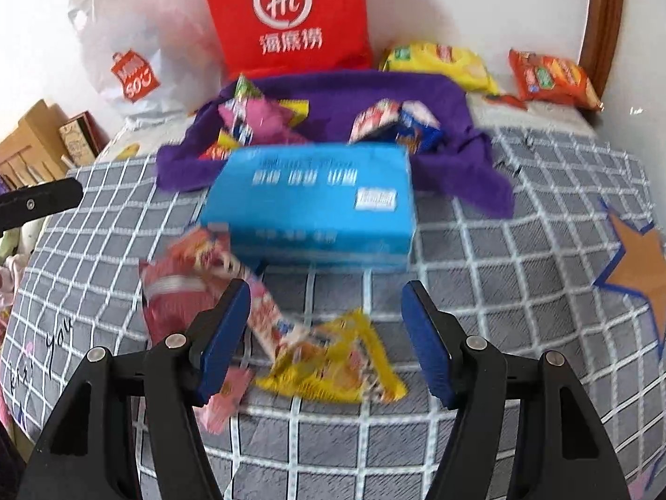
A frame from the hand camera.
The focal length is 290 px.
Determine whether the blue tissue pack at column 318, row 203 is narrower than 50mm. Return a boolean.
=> False
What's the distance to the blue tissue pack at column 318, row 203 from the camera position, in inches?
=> Maybe 7.6in.
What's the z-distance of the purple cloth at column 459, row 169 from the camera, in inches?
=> 9.2in or so.
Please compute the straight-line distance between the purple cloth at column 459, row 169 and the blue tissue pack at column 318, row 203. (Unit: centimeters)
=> Roughly 13.2cm.
